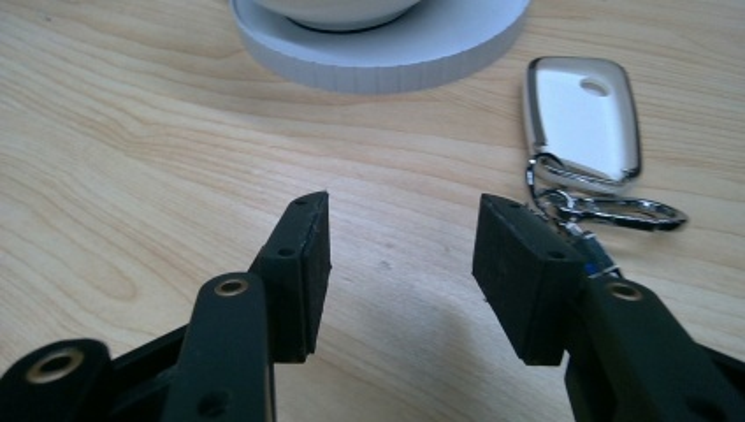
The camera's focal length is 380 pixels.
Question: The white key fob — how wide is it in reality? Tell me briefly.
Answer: I'd estimate 4.1 cm.

